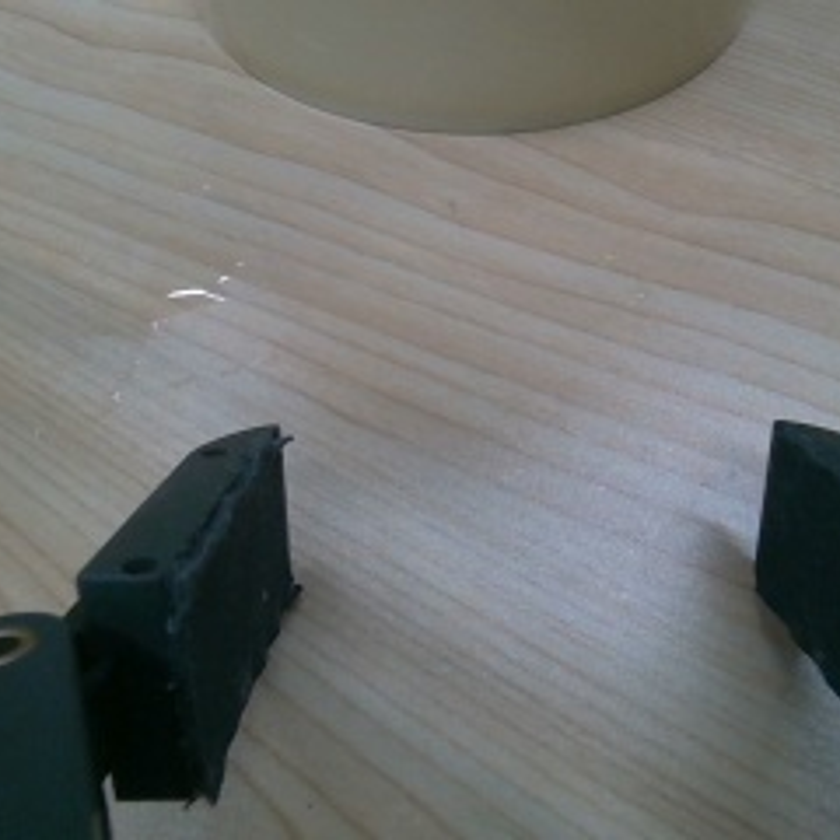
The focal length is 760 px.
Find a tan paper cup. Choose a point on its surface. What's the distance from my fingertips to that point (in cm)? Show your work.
Where the fingertips would meet: at (520, 464), depth ≈ 11.2 cm
Tan paper cup: at (432, 64), depth ≈ 14.0 cm
Ahead = object depth − fingertip depth = 14.0 − 11.2 = 2.8 cm
Right of the fingertips ≈ -1.4 cm
Down from the fingertips ≈ -7.2 cm
Straight-line distance = √(ahead² + right² + down²) = √(2.8² + (-1.4)² + (-7.2)²) = 7.9 cm
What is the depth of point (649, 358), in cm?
12.5
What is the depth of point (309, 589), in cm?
10.5
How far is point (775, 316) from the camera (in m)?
0.13
